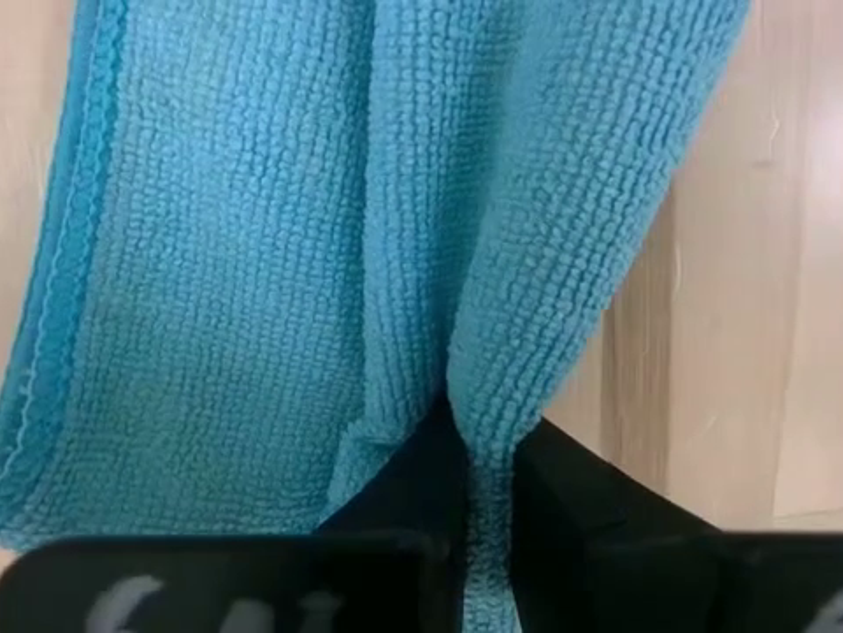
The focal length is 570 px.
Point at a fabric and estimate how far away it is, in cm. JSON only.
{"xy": [383, 247], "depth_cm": 9.7}
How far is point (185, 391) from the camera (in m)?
0.10
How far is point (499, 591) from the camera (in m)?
0.09
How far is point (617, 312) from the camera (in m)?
0.12
